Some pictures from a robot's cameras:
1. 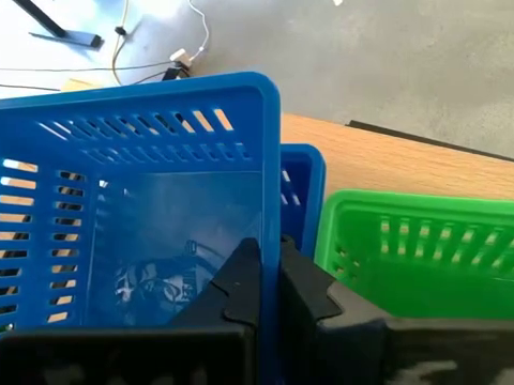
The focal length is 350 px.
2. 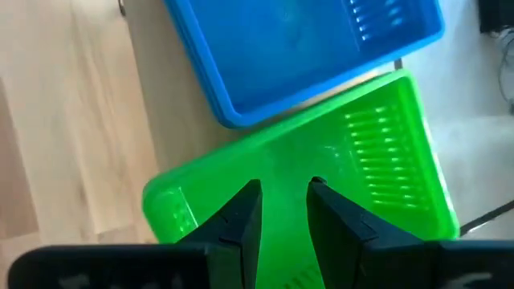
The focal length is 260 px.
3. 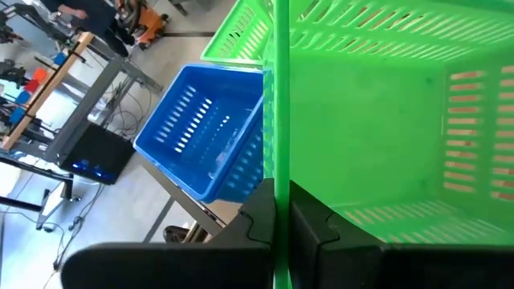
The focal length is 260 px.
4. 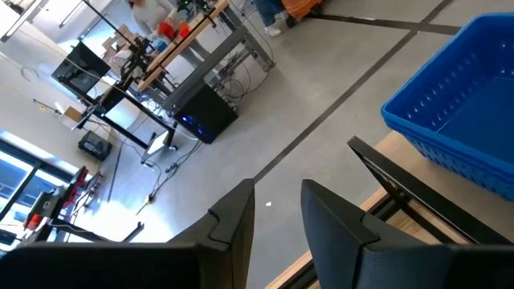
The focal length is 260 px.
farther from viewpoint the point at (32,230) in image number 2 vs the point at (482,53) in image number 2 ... point at (482,53) in image number 2
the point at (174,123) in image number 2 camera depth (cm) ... 31
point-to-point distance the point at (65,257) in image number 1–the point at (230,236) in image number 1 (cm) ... 9
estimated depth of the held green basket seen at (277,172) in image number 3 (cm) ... 9
